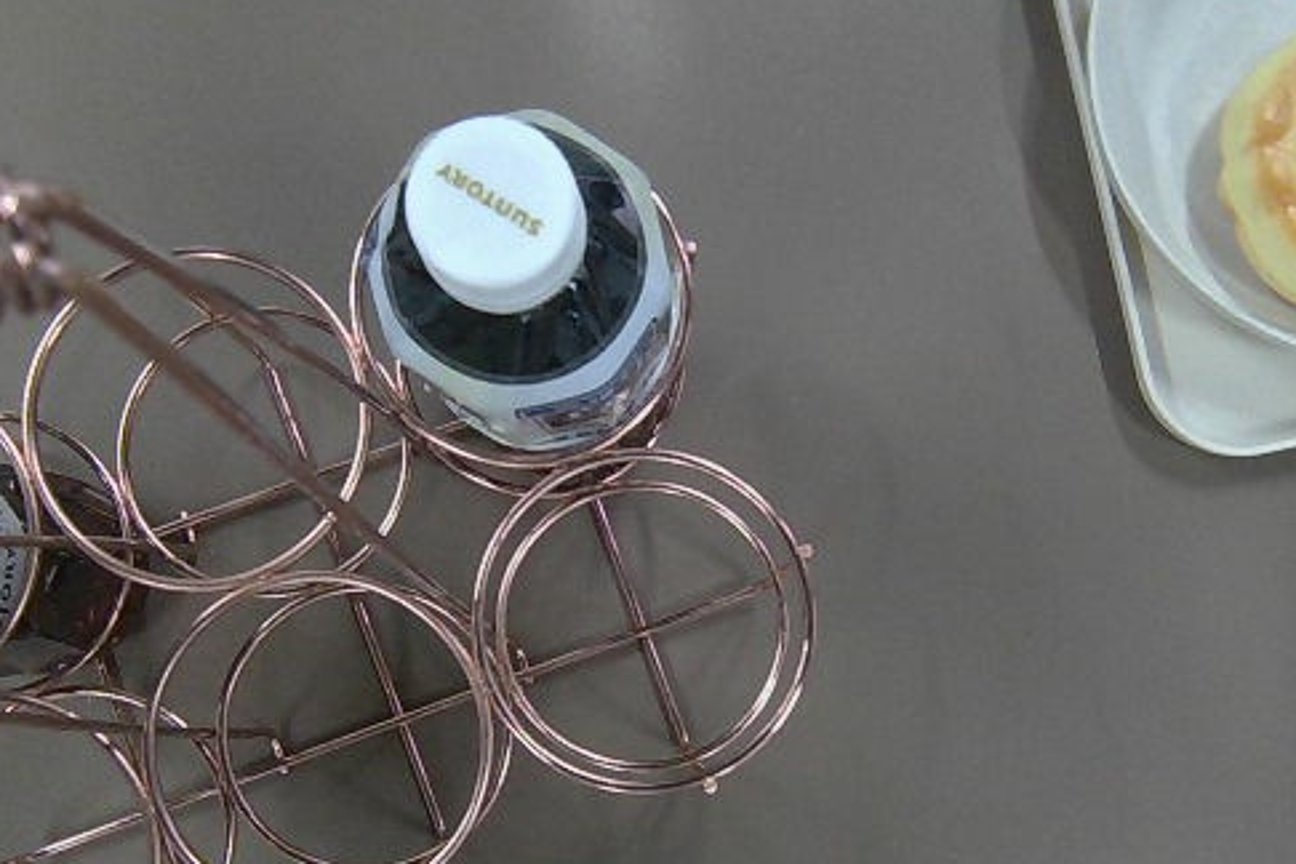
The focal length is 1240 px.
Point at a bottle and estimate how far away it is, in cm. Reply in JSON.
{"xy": [518, 270], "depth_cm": 21.3}
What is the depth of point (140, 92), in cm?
42.7
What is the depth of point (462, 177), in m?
0.212
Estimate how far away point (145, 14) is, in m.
0.428
